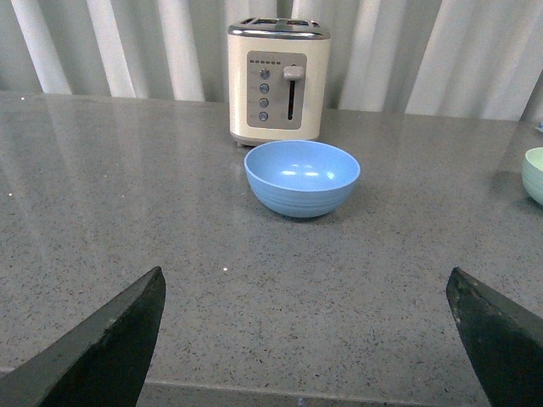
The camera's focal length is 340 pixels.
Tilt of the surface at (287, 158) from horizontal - 68 degrees
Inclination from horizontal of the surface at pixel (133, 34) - 88 degrees
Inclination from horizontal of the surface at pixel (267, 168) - 63 degrees
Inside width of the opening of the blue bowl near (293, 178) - 129 mm
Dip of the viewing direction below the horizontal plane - 31 degrees
